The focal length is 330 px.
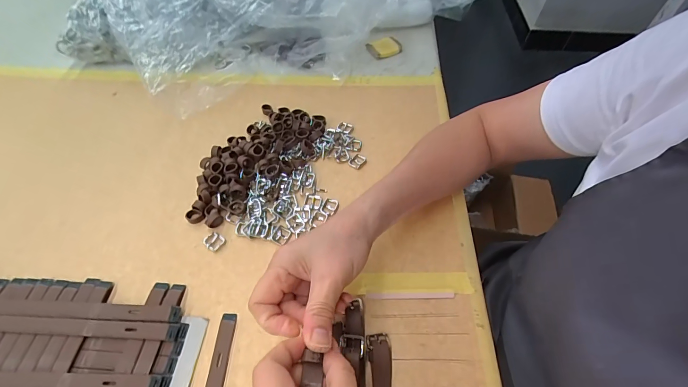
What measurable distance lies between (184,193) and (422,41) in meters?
0.507

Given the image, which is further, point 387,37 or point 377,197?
point 387,37

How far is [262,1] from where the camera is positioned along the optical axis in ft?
1.668

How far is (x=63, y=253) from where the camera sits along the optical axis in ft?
1.252

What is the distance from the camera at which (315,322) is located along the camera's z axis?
25.1 centimetres

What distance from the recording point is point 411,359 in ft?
1.020

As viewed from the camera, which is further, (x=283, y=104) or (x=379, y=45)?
(x=379, y=45)

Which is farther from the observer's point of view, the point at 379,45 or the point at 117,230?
the point at 379,45

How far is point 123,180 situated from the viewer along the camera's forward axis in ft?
1.438

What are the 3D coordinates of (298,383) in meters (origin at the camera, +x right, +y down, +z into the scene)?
(-0.033, 0.138, 0.237)

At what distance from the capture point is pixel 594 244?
0.792 feet

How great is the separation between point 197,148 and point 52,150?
0.660 ft

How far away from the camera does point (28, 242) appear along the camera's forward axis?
1.271 feet

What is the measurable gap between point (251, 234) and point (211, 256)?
51 mm

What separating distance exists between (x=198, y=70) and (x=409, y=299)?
503mm

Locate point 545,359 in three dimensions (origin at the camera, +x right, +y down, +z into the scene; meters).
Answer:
(0.172, 0.142, 0.275)

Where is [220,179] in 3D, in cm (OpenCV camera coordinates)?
(-15.6, -1.8, 42.0)

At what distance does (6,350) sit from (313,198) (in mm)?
331

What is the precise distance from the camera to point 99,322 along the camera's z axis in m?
0.327

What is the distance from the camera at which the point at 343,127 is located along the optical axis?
19.29 inches

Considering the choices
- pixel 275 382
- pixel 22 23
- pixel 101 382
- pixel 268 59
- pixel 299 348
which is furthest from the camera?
pixel 22 23

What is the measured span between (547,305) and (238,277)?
304 millimetres

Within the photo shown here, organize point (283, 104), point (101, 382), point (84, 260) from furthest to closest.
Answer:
point (283, 104)
point (84, 260)
point (101, 382)
